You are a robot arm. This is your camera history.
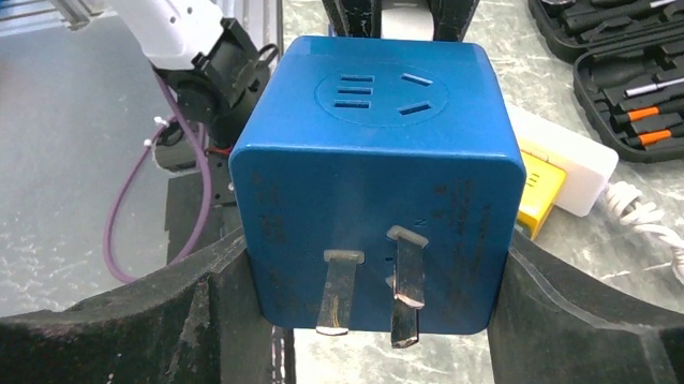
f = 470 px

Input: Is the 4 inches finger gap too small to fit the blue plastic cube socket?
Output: no
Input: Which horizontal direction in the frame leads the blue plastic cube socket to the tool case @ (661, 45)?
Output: right
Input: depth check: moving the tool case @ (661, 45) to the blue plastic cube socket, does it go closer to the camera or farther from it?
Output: closer
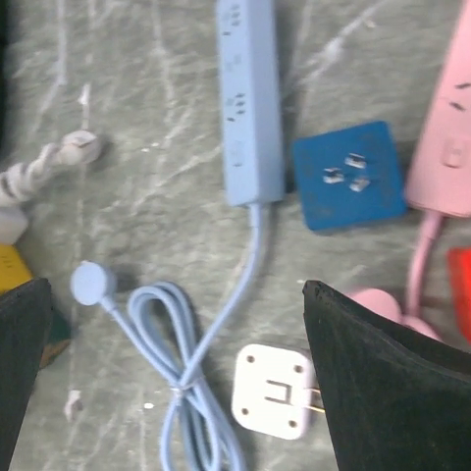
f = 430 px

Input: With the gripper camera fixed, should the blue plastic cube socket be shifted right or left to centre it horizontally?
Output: left
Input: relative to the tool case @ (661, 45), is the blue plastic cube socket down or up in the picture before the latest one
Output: down
